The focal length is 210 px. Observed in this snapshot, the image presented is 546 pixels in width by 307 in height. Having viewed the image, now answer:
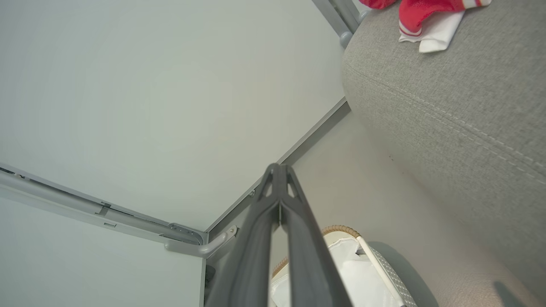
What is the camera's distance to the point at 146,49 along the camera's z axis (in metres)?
0.52

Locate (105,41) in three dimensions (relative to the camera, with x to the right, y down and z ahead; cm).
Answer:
(-41.0, -31.4, 48.5)

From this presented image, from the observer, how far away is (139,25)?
0.49 m

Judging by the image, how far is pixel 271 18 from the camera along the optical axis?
55.5 cm

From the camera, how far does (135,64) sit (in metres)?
0.53

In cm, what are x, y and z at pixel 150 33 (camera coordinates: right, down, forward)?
(-30.6, -33.9, 50.2)

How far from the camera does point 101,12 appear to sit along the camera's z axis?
17.78 inches

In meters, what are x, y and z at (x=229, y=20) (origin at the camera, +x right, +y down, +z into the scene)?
(-0.114, -0.390, 0.532)

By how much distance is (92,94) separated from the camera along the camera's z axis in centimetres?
53.9

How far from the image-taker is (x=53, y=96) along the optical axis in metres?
0.52

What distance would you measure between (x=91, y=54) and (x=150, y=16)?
17.6cm

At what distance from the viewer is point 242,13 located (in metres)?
0.53

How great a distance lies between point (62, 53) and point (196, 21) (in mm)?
334

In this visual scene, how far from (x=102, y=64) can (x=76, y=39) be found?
2.80 inches

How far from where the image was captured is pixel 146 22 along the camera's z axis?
487mm
